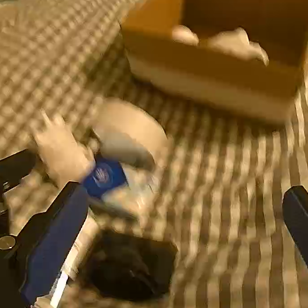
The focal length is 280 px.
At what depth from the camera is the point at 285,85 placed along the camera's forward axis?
0.248 meters

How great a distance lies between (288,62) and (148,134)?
9.95 inches

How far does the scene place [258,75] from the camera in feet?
0.836

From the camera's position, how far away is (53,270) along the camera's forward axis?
8.1 centimetres

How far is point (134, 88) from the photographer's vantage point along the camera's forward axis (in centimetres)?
38.0

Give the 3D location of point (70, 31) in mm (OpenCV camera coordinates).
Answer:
(-128, -173, 364)

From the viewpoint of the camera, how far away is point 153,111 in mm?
358

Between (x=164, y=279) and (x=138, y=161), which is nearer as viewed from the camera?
(x=164, y=279)

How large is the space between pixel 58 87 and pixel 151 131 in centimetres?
14.3

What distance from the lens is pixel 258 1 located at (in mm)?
349

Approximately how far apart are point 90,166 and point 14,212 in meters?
0.093

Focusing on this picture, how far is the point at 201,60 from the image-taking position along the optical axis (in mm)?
276

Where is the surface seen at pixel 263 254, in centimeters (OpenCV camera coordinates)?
(7.8, 7.8, 18.7)

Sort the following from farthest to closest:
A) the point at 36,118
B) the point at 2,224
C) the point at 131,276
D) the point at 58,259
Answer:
the point at 36,118 > the point at 131,276 > the point at 2,224 > the point at 58,259

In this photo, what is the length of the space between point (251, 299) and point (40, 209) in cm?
19.9

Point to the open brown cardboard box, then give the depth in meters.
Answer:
(209,72), 0.285 meters

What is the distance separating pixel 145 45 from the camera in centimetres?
30.1

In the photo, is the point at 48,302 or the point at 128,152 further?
the point at 128,152
